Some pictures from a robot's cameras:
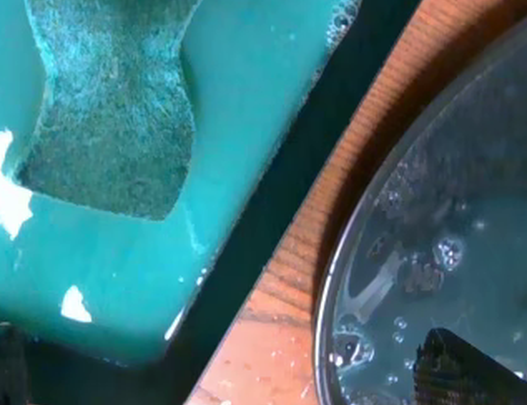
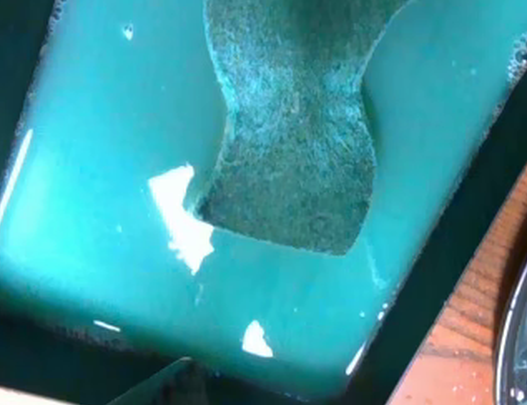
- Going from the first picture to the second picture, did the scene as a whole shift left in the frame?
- No.
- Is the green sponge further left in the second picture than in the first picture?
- No.
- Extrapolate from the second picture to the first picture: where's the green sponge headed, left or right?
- Left.
